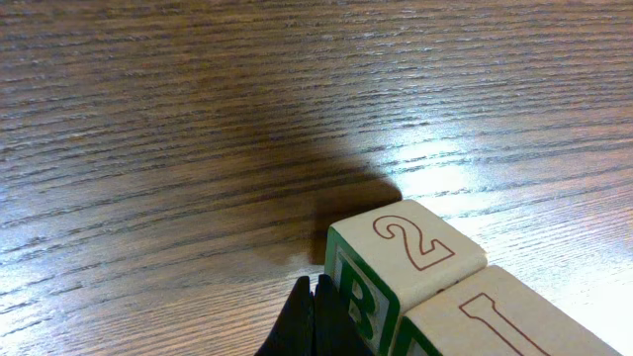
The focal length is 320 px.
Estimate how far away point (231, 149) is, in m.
0.080
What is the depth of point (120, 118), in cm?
6.9
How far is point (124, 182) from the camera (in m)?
0.075
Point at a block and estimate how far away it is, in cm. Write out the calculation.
Position in the image: (399, 255)
Edge pixels: (352, 217), (426, 299)
Size in pixels = √((426 − 352)² + (299 − 217)²) = 110 px
Physical size ≈ 2.8 cm
Distance from the camera = focal length × physical size / size in pixels = 320 × 2.8 / 110 = 8.1 cm
